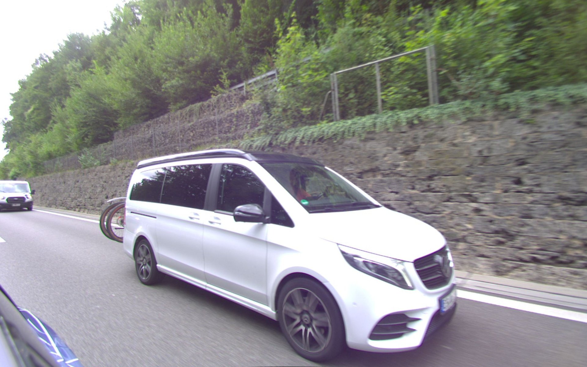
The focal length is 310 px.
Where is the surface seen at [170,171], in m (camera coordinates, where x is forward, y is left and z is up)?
(4.57, 1.77, 0.15)

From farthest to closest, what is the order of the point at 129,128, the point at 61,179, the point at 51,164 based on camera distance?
the point at 51,164 > the point at 61,179 > the point at 129,128

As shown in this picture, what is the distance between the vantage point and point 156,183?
189 inches

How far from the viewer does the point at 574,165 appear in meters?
4.40

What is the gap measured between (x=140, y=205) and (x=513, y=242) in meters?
5.75

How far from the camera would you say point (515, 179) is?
482 cm

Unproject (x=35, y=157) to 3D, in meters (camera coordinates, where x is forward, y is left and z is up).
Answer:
(32.82, 27.23, 2.56)

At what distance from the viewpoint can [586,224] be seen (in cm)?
417

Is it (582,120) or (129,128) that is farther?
(129,128)

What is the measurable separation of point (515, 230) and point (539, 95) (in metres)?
2.16

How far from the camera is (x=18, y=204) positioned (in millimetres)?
22799

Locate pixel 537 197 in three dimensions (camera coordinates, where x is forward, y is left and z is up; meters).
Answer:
(4.57, -3.72, -0.22)

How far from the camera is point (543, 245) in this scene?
438 centimetres

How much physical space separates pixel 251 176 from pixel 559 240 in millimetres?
4698

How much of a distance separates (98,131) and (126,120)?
4.33 meters

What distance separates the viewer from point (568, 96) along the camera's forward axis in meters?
4.60

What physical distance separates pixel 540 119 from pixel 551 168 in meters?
0.83

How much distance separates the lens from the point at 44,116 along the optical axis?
50588mm

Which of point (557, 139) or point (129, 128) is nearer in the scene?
point (557, 139)

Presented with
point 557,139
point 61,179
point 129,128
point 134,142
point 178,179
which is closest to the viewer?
point 178,179

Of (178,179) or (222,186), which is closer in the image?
(178,179)

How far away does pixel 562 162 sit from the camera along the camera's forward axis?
14.6 ft

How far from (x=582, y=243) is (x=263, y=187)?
4591 mm
